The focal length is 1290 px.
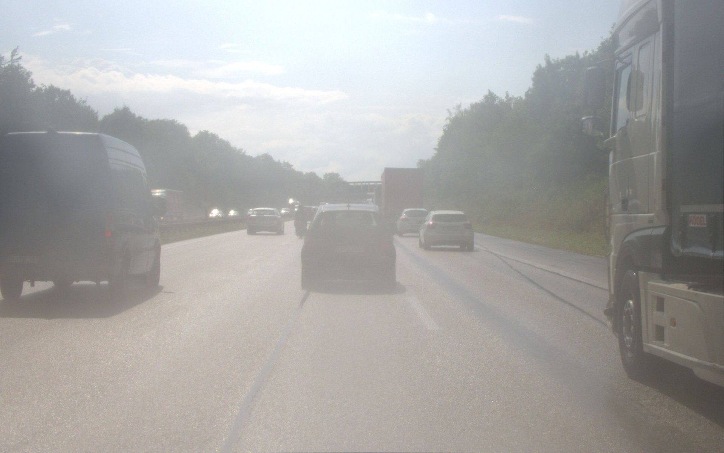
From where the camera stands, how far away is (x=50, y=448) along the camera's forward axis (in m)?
8.07

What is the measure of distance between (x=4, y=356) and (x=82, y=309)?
18.7ft

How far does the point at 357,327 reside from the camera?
632 inches

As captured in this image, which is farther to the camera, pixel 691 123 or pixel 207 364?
pixel 207 364

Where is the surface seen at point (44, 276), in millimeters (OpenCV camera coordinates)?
(-4572, 793, 18766)

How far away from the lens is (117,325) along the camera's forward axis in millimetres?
15986

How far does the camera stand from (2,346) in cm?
1363

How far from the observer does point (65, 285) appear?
1992cm

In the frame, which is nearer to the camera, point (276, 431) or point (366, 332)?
point (276, 431)

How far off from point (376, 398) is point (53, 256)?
9.80 metres

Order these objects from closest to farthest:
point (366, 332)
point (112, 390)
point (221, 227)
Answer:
point (112, 390), point (366, 332), point (221, 227)

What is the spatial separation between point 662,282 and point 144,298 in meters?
11.6

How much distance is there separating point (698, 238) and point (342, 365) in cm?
408

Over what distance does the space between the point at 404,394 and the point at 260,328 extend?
5.57 m

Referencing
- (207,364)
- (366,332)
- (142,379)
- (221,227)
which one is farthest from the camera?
(221,227)

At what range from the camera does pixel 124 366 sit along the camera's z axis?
12029 millimetres

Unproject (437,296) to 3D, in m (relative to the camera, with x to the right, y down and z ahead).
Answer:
(1.29, 1.22, 21.21)

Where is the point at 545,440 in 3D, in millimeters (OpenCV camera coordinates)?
(1212, 1415, 8412)

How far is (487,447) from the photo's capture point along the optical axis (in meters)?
7.98

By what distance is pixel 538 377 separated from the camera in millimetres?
11292

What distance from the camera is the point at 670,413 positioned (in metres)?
9.61

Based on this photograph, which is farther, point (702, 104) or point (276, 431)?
point (702, 104)

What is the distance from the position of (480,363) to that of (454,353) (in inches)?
40.6
